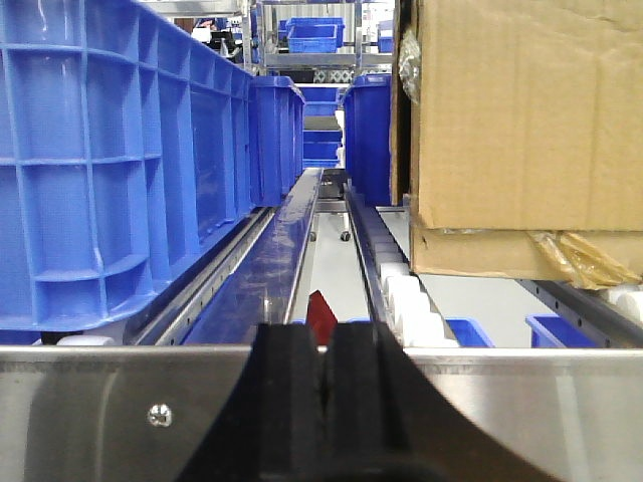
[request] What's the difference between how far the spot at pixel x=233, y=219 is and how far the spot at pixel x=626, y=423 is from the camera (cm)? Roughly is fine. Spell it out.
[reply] Thirty-three centimetres.
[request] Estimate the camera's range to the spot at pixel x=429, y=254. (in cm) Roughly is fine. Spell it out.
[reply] Thirty-six centimetres.
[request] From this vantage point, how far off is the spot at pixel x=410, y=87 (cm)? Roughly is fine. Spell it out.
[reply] Thirty-four centimetres.
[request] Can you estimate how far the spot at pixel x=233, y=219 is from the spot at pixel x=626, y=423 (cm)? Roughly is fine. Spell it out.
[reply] Forty centimetres.
